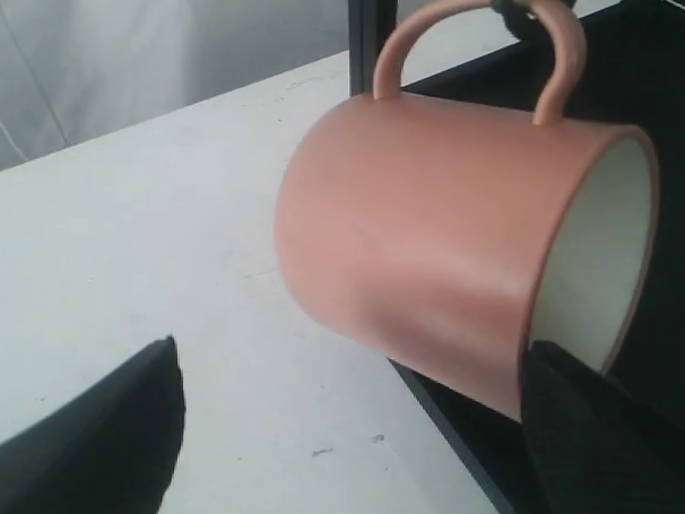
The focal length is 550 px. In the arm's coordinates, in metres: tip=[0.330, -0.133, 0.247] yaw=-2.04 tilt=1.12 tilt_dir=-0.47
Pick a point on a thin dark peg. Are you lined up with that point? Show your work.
Thin dark peg: pixel (502, 2)
Going straight down, the gripper lands: below the image
Error right in the image ≈ 0.038 m
Error up in the image ≈ 0.081 m
Image right, in the arm's axes = (cos(yaw), sin(yaw)) = (cos(-2.04), sin(-2.04)) = (-0.452, -0.892)
Image up, in the arm's axes = (-sin(yaw), cos(yaw)) = (0.892, -0.452)
Move = error right * image right + error up * image up = 0.038 * (-0.452, -0.892) + 0.081 * (0.892, -0.452) = (0.055, -0.071) m
Target = tip + move = (0.330, -0.133) + (0.055, -0.071) = (0.385, -0.204) m
Distance to move = sqrt(0.055^2 + (-0.071)^2) = 0.090 m
Lined up (within 0.02 m)? 0.090 >= 0.02, so no
